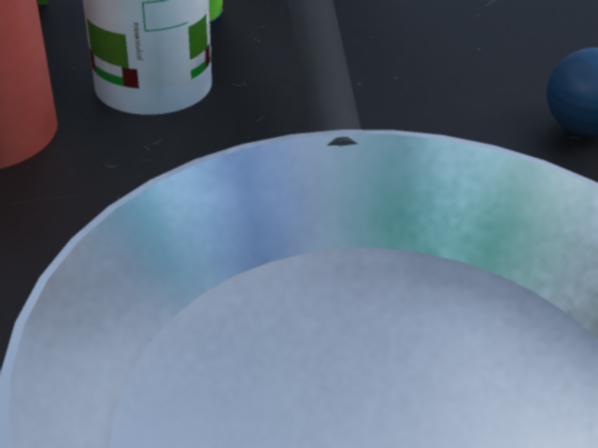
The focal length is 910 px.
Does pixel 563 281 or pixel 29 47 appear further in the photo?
pixel 29 47

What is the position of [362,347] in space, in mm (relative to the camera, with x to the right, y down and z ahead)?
(23, 46, 336)

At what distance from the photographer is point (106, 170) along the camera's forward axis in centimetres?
42.3

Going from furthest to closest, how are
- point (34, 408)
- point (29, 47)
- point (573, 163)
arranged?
1. point (573, 163)
2. point (29, 47)
3. point (34, 408)

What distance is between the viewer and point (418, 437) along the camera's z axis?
12.01 inches

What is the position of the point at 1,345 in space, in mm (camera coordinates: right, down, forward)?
(-110, 45, 337)

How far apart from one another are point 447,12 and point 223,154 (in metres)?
0.254

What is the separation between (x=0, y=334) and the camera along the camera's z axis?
1.121 feet

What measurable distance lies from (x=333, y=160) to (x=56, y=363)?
0.141 m

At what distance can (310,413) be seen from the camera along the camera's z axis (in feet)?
1.022

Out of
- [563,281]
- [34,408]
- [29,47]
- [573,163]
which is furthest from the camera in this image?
[573,163]

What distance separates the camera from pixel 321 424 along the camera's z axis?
30.8 cm

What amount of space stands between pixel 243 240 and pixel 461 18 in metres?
0.258

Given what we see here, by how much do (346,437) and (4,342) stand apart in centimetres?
13.3

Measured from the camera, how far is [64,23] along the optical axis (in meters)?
0.533

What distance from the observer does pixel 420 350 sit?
1.101ft

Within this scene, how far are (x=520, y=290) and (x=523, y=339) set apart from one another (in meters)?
0.027

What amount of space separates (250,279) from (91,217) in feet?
0.271

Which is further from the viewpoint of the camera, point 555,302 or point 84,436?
point 555,302

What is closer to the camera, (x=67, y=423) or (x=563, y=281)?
(x=67, y=423)

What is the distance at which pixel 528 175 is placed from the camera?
36.0 cm

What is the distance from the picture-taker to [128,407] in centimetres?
31.2

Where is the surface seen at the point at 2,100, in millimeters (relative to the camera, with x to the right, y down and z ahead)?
(-131, -55, 403)
